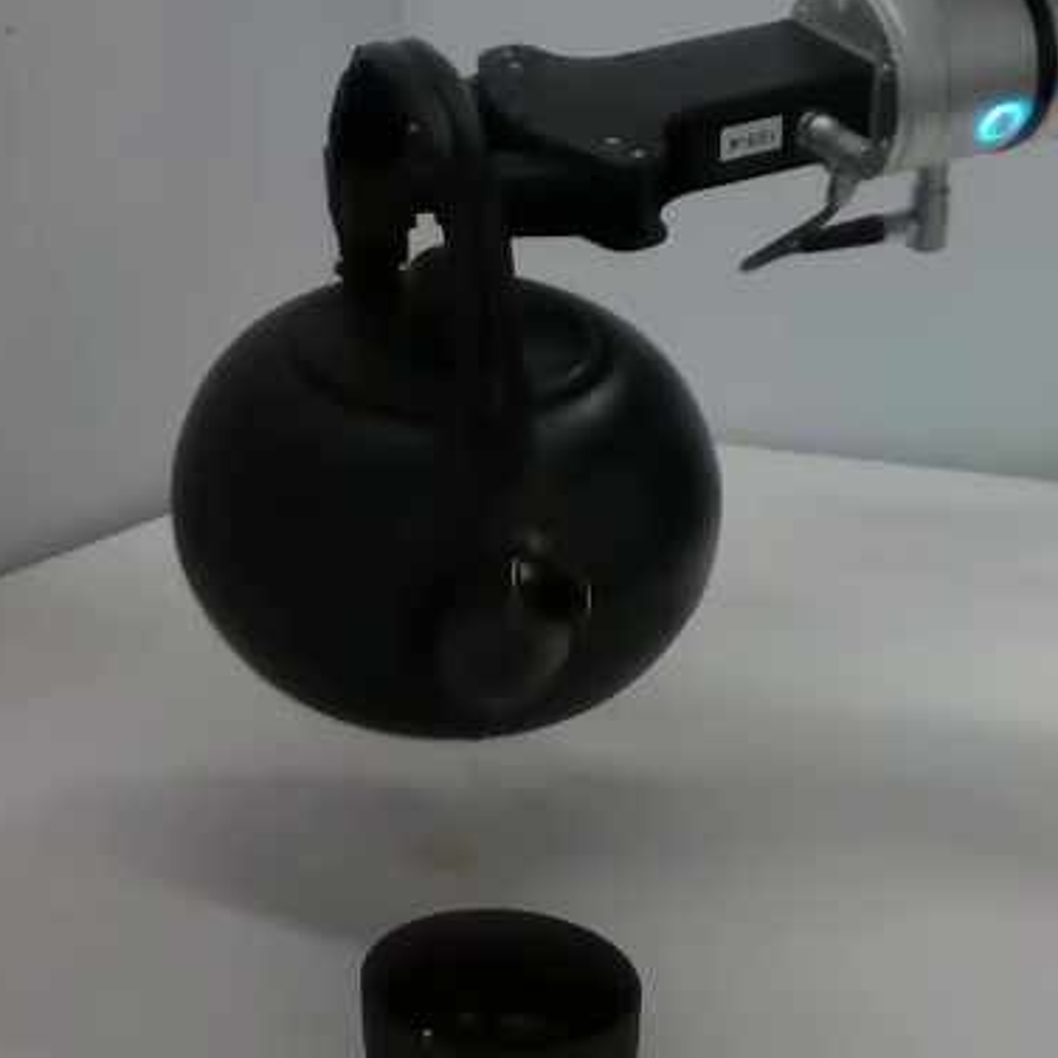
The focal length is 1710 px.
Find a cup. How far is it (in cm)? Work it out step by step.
Position in the image: (502, 1008)
Edges: (361, 983), (640, 983)
Span in the image = 640 - 361 = 279 px
Real span: about 5.1 cm
Depth = focal length * real span / span in the image = 1710 * 5.1 / 279 = 31.3 cm
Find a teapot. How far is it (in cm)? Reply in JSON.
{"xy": [443, 513], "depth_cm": 34.9}
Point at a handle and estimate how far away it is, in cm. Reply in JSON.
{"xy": [479, 232], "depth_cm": 34.2}
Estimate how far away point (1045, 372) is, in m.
0.798
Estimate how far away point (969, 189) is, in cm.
80.0
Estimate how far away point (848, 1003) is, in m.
0.358
